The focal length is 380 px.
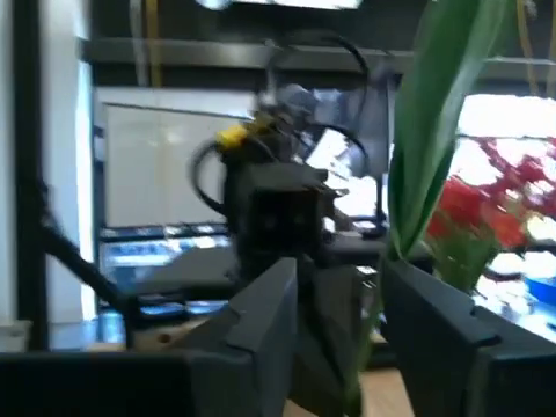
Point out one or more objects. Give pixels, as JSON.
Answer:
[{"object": "stem", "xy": [363, 341]}, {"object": "green leaf", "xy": [431, 116]}]

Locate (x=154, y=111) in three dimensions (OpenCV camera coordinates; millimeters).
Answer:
(-876, -693, 2765)

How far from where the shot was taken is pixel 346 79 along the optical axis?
3.34 meters

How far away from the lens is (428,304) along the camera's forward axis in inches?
2.86

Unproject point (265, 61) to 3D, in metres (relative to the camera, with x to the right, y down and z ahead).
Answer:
(-0.098, -1.260, 3.246)

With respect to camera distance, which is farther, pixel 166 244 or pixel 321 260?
pixel 166 244

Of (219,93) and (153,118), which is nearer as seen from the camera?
(153,118)

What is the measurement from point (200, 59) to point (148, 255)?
5.429 ft

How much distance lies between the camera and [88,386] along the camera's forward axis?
0.122ft

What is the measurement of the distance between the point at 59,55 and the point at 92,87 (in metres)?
0.30

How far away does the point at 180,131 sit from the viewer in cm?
278.9

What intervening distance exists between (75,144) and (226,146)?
3188mm

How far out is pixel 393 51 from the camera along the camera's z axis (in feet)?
10.89

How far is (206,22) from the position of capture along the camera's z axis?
3.19 metres

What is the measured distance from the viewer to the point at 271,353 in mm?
68

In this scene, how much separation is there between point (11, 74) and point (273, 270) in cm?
59.0

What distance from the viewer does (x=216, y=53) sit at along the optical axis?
3198 mm

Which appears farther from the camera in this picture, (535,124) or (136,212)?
(535,124)
